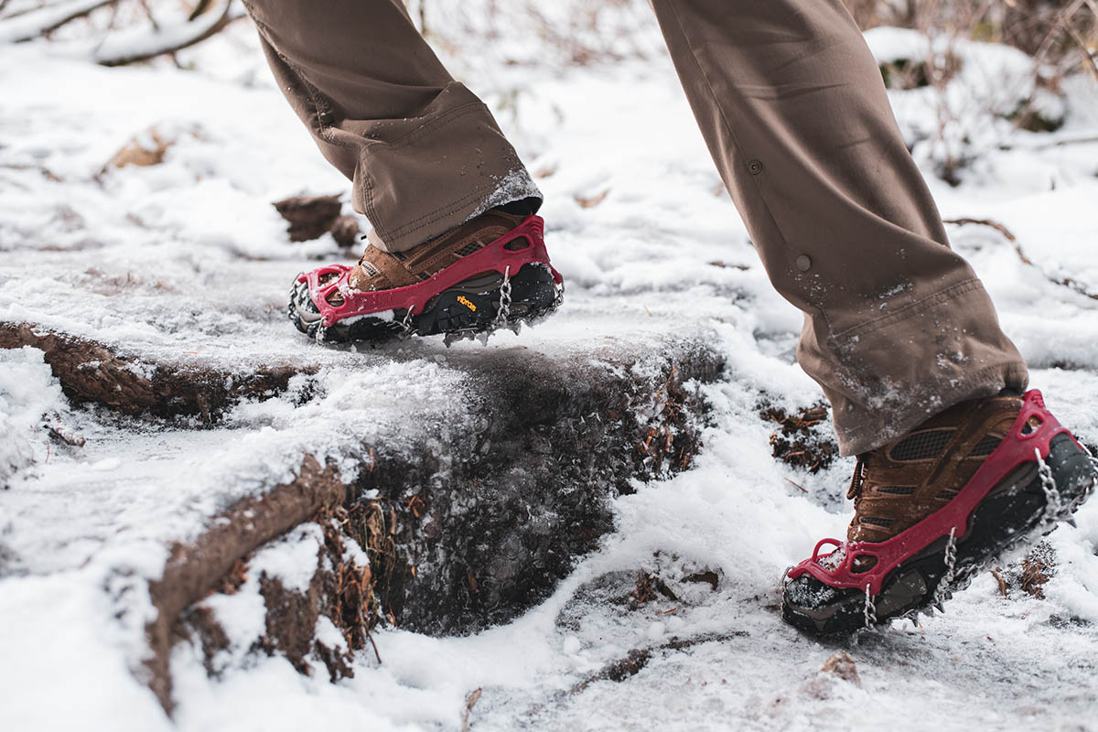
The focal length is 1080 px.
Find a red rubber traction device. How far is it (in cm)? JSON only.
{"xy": [439, 296], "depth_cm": 116.3}
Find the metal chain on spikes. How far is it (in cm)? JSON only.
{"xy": [948, 570], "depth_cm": 95.9}
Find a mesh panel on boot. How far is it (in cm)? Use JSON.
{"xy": [921, 445], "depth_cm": 96.2}
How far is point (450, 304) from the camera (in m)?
1.155
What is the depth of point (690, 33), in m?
0.950
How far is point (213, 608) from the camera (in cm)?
79.4
